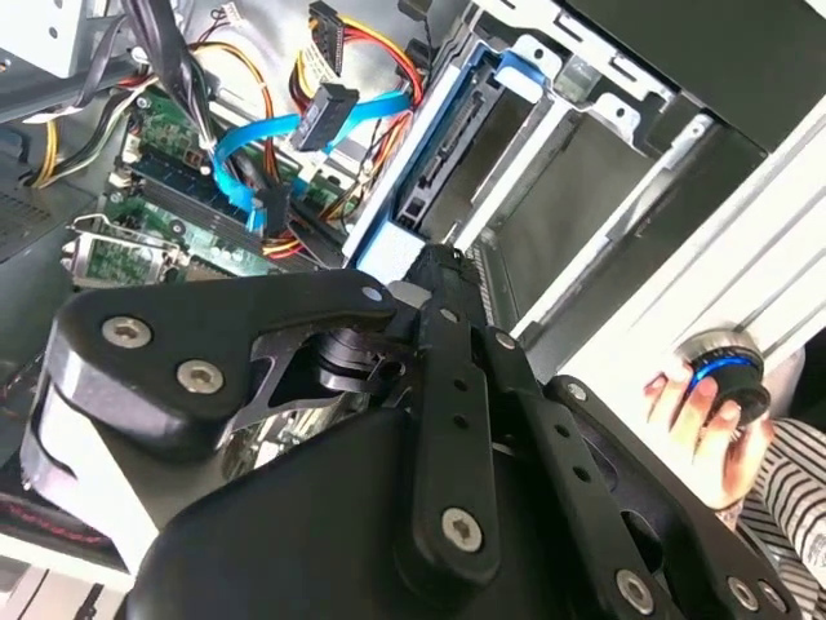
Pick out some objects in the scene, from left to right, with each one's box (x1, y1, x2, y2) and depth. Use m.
blue flat cable: [213, 92, 410, 230]; 0.235 m
black cable connector: [257, 183, 292, 239]; 0.174 m
black cable connector: [290, 83, 359, 151]; 0.162 m
black cable connector: [308, 0, 345, 76]; 0.193 m
black cable connector: [395, 39, 436, 79]; 0.284 m
white aluminum profile: [560, 98, 826, 417]; 0.388 m

